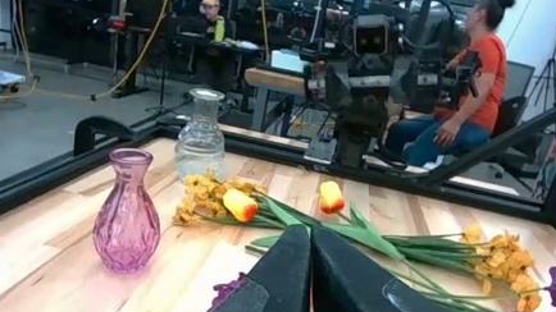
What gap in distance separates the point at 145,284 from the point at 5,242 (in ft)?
0.486

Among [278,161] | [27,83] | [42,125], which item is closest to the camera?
[278,161]

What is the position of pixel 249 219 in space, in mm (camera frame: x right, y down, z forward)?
(-36, 78, 506)

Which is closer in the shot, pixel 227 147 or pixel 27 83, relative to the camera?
pixel 227 147

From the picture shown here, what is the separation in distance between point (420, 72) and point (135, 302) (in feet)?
1.470

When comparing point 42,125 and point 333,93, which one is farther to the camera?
point 42,125

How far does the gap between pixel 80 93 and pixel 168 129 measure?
3941 millimetres

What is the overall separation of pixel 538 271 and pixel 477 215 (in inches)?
6.42

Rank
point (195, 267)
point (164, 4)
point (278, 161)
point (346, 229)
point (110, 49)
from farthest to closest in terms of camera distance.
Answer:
point (110, 49) > point (164, 4) > point (278, 161) > point (346, 229) > point (195, 267)

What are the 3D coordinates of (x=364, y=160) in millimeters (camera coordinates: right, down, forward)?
(159, 9, 769)

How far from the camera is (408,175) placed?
29.49 inches

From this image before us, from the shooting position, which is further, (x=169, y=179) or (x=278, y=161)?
(x=278, y=161)

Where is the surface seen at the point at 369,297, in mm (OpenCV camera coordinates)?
(15, 23, 66)

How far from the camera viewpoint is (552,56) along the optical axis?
4358 millimetres

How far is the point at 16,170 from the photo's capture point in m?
2.445

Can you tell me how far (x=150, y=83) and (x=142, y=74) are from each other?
0.396ft

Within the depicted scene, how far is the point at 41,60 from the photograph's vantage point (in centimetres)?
495.5

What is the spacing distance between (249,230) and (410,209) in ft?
0.986

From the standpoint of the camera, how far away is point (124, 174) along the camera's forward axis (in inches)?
14.03

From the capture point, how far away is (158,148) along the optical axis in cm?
72.6

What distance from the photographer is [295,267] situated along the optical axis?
7.8 cm

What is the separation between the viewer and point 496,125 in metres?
2.302

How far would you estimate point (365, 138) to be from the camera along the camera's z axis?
2.452 ft
